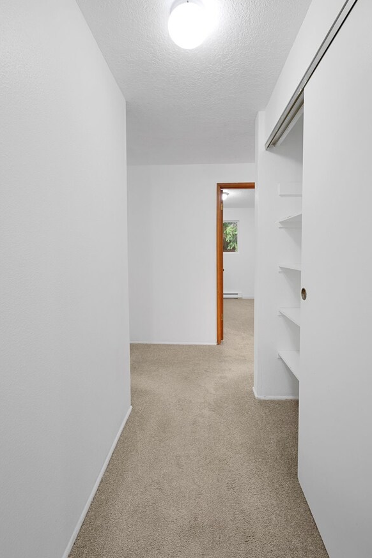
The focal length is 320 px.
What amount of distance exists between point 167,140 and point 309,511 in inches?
124

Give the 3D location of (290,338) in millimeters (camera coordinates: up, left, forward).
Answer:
(-500, -871, 2695)

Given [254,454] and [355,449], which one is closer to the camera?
[355,449]

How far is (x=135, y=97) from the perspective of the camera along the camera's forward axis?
7.69ft

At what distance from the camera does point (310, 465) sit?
1.51 meters

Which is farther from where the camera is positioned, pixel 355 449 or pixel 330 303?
pixel 330 303

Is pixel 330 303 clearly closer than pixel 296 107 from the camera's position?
Yes

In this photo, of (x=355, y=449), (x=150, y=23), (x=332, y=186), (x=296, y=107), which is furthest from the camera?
(x=296, y=107)

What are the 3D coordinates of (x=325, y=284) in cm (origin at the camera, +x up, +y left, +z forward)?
(-2, -57, 133)

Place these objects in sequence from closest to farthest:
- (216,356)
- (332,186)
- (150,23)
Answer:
(332,186)
(150,23)
(216,356)

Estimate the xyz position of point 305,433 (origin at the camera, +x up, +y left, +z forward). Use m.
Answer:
(-0.77, -0.59, 1.60)

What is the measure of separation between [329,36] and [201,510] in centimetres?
212

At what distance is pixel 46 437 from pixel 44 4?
152 cm

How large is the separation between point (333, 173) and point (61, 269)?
3.66 feet

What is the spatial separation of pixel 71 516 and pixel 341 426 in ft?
3.79

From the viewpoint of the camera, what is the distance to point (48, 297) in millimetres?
1150

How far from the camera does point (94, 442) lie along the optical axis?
5.43ft

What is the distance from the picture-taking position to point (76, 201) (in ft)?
4.70

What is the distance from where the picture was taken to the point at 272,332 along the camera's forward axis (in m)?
2.71

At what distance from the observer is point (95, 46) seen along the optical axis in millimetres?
1704

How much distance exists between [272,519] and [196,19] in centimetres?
229

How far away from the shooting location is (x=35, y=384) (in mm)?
1051

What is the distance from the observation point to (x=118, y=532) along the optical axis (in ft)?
4.61
